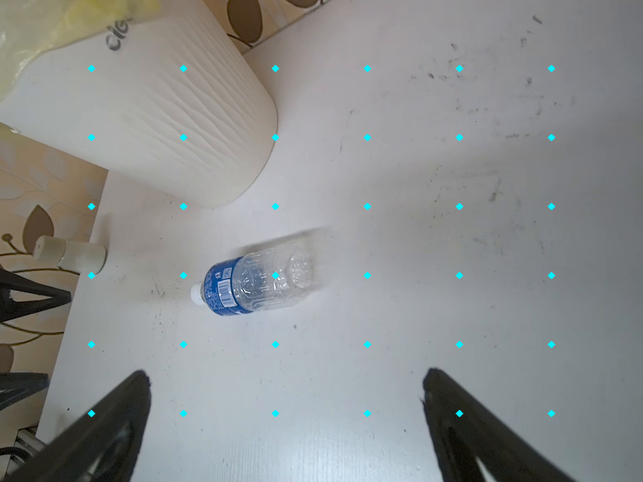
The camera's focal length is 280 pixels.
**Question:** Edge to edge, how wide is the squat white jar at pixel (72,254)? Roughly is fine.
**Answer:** 6 centimetres.

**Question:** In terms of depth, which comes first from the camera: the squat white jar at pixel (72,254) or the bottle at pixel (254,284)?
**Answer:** The bottle.

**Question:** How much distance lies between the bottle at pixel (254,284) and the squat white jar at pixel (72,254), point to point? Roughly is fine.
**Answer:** 48 centimetres.

